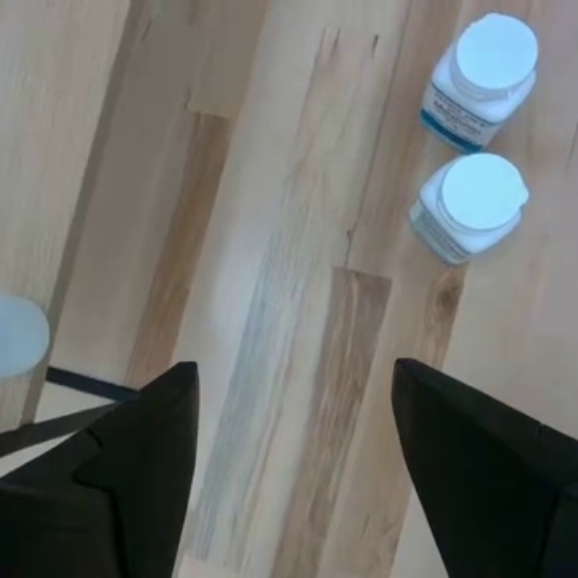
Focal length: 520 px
How far apart sideways are the gripper tips and the white cap at (x=484, y=183), and in what direction? I need it in centimeters. Answer: right: 10.8
How far apart sideways are the gripper tips and the bottle at (x=484, y=74), and in what direction? I need it in centimeters. Answer: right: 11.1
Is the gripper going to be short of the bottle at (x=484, y=74) even after moving 8 cm in the direction it points? Answer: yes
How much further along its pointing direction must the tool tip go to reach the level of the white cap at (x=484, y=183)? I need it in centimeters. Leave out the unit. Answer: 16.8
End effector frame, image vertical: up or down toward the bottle at (x=484, y=74)? Answer: up
On the wrist camera, does the arm need to shift up or down to be pointed dead at the white cap at (x=484, y=183)? Answer: up
